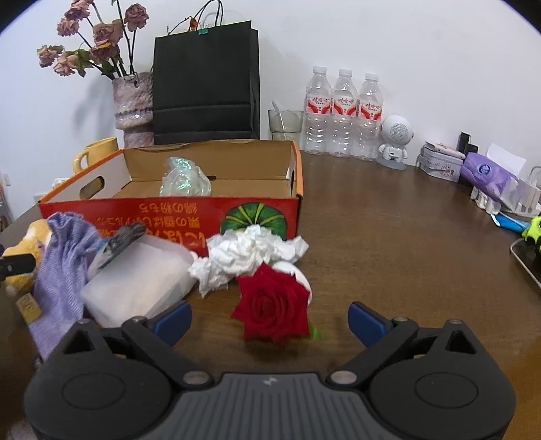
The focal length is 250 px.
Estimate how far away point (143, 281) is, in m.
0.168
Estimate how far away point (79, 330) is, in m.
0.067
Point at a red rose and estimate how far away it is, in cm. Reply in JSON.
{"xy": [272, 306], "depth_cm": 16.0}
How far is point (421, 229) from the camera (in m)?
0.309
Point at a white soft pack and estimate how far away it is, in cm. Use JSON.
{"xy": [135, 281], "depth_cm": 16.7}
